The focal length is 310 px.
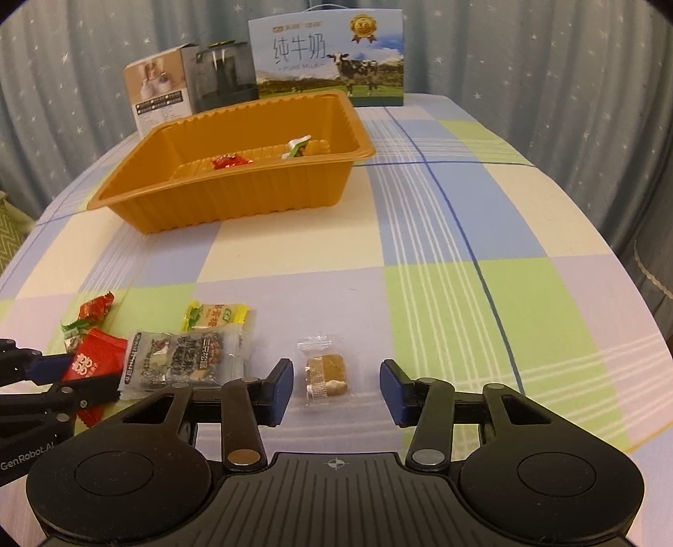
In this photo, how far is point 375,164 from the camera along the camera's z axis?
345mm

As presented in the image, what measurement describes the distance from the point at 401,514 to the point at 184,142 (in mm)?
463

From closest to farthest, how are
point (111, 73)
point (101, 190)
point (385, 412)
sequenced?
1. point (385, 412)
2. point (101, 190)
3. point (111, 73)

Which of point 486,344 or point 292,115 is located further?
point 292,115

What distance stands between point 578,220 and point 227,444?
1.206 ft

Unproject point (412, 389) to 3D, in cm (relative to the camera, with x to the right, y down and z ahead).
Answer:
(2.5, 3.2, 9.8)

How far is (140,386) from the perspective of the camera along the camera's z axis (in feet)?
0.500

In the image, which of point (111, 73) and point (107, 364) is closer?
point (107, 364)

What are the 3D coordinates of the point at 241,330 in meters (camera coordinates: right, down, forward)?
(-0.058, 0.024, 0.186)

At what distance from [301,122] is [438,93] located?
1.608 ft

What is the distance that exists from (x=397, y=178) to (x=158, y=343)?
278mm

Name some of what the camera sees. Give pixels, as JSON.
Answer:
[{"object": "small clear-wrapped brown biscuit", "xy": [326, 375]}]

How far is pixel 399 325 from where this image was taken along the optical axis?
0.640ft

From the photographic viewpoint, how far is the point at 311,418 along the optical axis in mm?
158

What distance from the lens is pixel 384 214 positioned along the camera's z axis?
0.276 m

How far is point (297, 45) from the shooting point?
42.9 cm

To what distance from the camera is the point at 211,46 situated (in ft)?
1.378

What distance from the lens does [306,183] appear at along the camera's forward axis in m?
0.255
